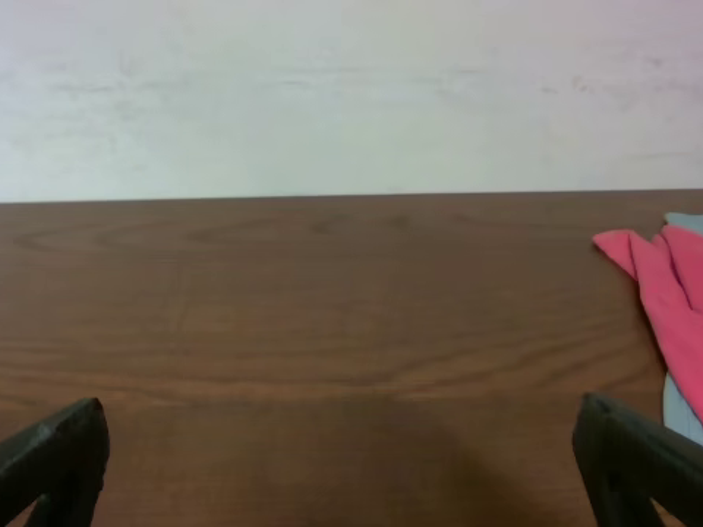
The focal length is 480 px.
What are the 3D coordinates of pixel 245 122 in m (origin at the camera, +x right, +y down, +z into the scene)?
(-0.127, -0.168, 0.561)

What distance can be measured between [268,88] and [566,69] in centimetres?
34.3

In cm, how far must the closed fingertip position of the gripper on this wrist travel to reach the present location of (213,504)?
20.1

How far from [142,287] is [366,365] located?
0.226 meters

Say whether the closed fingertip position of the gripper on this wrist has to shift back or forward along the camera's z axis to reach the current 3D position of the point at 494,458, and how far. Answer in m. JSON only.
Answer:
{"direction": "forward", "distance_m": 0.189}

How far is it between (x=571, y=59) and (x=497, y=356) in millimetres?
381

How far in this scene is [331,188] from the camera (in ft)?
2.002

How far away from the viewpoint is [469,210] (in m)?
0.583

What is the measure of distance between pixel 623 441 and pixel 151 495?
25.6 centimetres

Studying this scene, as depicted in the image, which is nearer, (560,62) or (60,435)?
(60,435)

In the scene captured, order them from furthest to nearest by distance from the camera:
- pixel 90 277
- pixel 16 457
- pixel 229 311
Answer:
1. pixel 90 277
2. pixel 229 311
3. pixel 16 457

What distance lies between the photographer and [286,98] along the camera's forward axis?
0.551 m

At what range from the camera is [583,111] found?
57.5 cm

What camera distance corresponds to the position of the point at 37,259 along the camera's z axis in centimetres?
47.2

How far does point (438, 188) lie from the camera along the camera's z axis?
0.617m

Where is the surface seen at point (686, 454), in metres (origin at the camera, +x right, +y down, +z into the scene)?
(0.049, 0.028, 0.070)

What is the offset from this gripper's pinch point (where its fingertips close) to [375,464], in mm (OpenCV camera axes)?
(17, 83, 183)

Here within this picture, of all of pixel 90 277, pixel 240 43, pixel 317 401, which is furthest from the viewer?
pixel 240 43

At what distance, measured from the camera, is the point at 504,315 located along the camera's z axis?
404 mm

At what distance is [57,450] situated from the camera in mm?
78

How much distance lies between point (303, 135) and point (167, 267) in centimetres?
22.9

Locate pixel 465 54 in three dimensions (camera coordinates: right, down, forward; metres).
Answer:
(0.127, -0.235, 0.535)

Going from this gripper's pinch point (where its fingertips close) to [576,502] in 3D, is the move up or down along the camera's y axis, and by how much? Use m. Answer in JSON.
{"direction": "down", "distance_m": 0.096}

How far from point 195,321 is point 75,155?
0.332m

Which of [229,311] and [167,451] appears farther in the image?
[229,311]

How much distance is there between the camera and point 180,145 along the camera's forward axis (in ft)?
1.876

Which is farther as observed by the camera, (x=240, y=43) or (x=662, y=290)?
(x=240, y=43)
